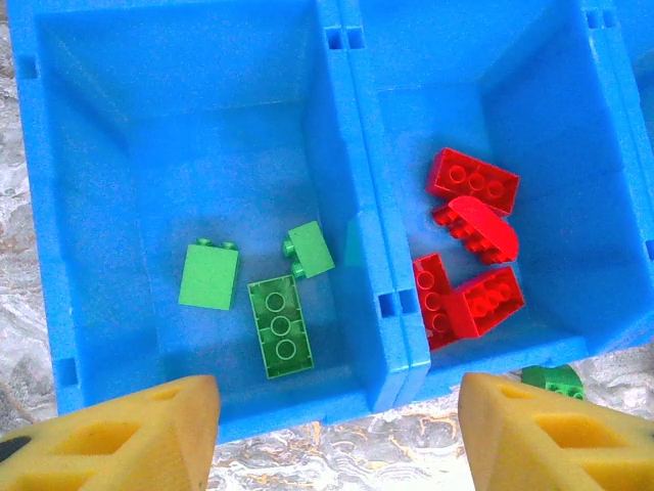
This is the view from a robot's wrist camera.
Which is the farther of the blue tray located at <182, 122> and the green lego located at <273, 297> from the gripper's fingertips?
The blue tray.
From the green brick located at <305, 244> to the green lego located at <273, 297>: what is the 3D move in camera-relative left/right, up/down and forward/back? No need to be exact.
Left: 0.02 meters, down: 0.03 meters, forward: 0.01 meters.
